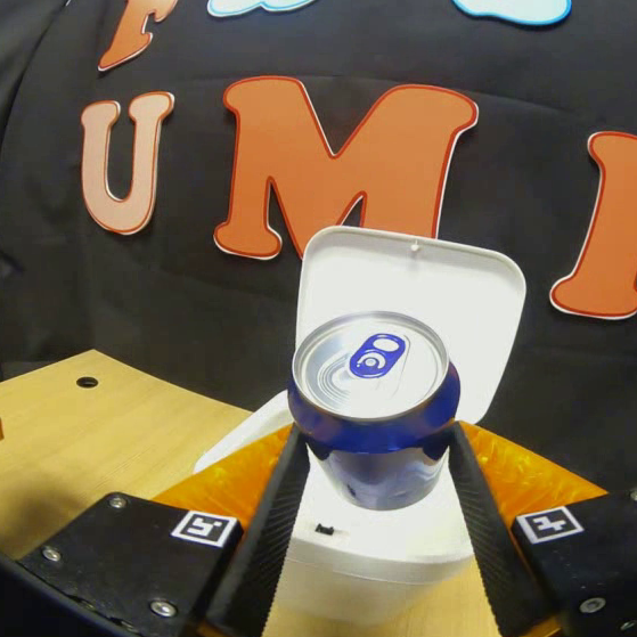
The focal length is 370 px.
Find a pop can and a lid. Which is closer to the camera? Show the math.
Pop can: at (372, 377), depth ≈ 10.9 cm
Lid: at (447, 283), depth ≈ 26.1 cm
Comparison: 10.9 < 26.1
Closer to the camera: pop can
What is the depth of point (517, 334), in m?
0.45
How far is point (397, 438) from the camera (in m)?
0.10
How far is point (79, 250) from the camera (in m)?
0.59
